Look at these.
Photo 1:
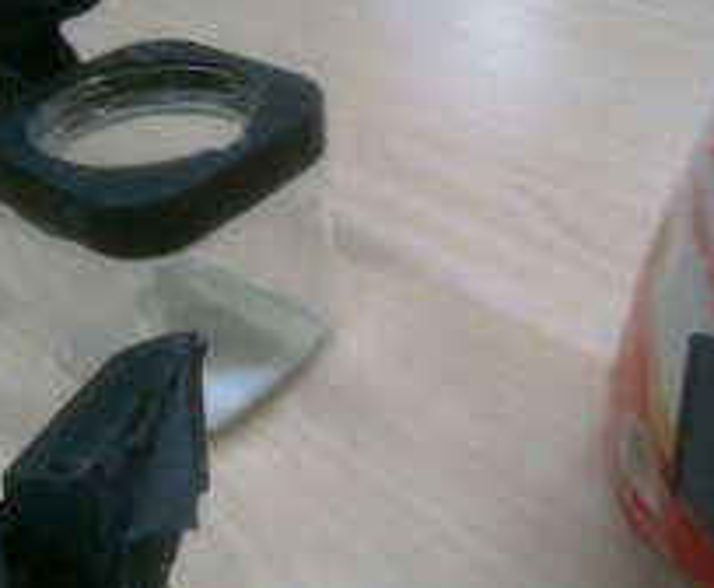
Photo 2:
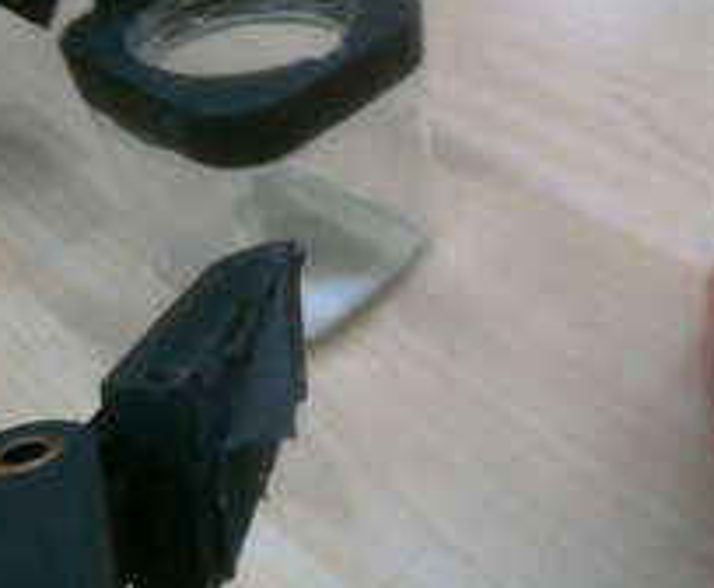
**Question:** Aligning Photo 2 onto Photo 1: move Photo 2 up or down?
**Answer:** down

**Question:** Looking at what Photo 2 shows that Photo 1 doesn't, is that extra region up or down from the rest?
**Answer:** down

